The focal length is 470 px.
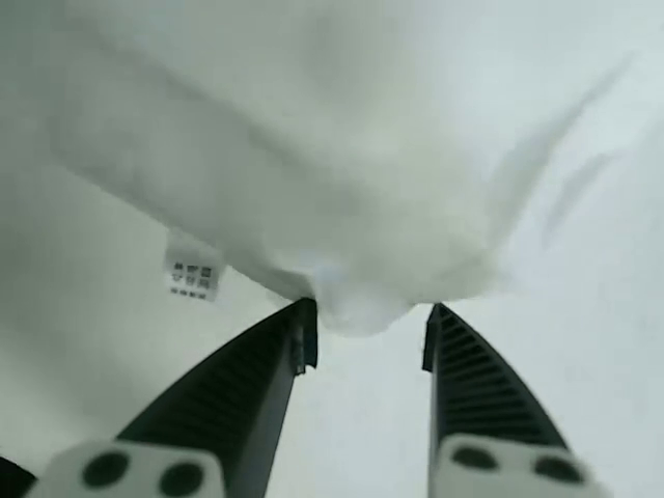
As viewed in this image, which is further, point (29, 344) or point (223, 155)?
point (29, 344)

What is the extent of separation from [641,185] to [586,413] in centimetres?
9.3

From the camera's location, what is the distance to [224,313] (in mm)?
169

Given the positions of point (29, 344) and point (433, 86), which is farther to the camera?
point (29, 344)

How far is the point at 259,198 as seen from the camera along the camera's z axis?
0.475 feet

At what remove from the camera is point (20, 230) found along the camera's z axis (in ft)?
0.515

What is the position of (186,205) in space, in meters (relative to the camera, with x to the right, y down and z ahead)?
(-0.044, -0.012, 0.148)

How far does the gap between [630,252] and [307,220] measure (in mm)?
97

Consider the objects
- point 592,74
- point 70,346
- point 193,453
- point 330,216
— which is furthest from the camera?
point 70,346

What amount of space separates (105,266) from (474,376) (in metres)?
0.125

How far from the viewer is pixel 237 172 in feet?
0.462

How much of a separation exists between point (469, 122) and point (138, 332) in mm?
136

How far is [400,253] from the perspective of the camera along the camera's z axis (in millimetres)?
149

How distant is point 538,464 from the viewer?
0.246 ft

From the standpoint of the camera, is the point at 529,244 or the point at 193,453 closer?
the point at 193,453

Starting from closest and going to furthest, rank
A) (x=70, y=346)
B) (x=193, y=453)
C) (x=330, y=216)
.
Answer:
(x=193, y=453)
(x=330, y=216)
(x=70, y=346)

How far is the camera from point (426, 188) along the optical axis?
0.138 meters

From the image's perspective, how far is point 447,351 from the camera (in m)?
0.109

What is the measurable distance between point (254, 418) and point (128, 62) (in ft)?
0.322

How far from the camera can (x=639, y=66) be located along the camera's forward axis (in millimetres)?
115

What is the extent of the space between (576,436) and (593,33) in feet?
0.485

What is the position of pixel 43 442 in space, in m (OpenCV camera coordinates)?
(-0.130, 0.092, 0.217)

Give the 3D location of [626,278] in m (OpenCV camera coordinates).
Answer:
(0.092, 0.011, 0.145)
